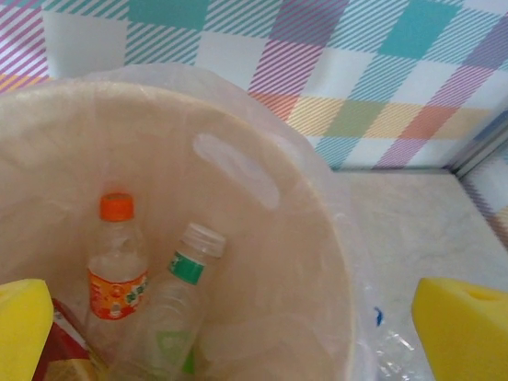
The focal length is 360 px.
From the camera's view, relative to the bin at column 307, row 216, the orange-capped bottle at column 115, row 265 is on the left.
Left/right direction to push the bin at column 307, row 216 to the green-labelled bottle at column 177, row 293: left.
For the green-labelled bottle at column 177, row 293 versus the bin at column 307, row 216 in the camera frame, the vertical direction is down.
